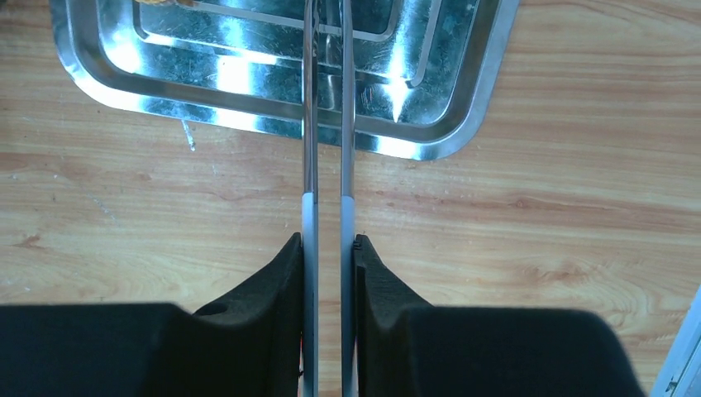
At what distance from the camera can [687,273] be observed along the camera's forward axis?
261 millimetres

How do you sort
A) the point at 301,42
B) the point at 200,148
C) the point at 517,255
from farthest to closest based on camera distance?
the point at 517,255
the point at 200,148
the point at 301,42

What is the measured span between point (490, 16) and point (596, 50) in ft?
0.231

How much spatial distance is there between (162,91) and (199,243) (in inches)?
4.32

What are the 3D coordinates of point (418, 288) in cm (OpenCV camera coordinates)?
(5.5, 7.0, 27.2)

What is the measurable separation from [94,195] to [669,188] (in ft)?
1.310

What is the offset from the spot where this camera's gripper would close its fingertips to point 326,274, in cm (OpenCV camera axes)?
(-0.9, 3.9, 12.0)

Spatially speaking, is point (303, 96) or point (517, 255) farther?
point (517, 255)

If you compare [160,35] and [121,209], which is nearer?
[160,35]

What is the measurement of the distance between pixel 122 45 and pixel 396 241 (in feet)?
0.713

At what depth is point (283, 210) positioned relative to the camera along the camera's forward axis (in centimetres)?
25.2

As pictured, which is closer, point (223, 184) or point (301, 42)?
point (301, 42)

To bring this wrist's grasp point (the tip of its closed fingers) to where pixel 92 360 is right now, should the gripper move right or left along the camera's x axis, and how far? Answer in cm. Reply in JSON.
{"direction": "left", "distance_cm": 1.6}

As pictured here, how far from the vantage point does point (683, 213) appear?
0.245 metres

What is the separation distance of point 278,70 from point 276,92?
0.013 m

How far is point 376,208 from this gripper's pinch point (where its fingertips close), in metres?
0.105

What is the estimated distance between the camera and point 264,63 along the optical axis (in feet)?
0.710

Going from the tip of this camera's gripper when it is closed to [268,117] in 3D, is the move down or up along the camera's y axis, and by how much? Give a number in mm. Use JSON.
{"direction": "up", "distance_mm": 69}

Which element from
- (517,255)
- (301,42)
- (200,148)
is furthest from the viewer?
(517,255)

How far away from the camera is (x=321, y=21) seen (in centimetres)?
20.5

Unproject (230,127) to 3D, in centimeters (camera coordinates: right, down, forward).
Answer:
(-7.3, -4.3, 22.2)

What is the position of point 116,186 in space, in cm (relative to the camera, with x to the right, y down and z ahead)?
(-16.3, -0.7, 24.9)

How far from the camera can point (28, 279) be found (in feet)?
0.914

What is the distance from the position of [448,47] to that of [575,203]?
14.0cm

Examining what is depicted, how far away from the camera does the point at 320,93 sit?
0.219 metres

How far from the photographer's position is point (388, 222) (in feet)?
0.831

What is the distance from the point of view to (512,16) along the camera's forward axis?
19.7 cm
